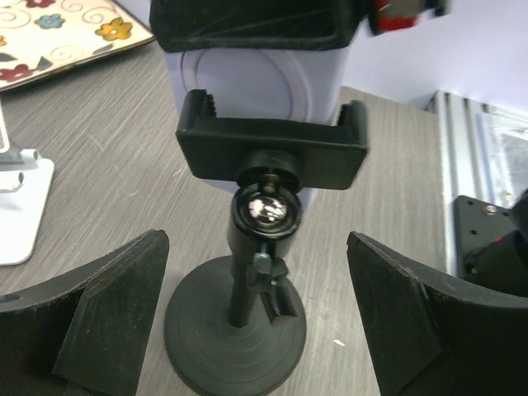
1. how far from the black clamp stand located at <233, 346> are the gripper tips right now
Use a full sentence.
The black clamp stand located at <233, 346> lies roughly 13.4 cm from the fingertips.
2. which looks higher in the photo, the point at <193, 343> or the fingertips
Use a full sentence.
The fingertips are higher in the photo.
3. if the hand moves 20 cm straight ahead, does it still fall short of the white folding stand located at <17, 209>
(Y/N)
N
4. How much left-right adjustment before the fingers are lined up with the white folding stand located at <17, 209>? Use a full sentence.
The sideways correction needed to align the end effector with the white folding stand located at <17, 209> is 21.2 cm to the left.
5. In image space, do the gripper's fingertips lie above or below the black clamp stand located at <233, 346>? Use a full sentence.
The gripper's fingertips appear above the black clamp stand located at <233, 346> in the photo.
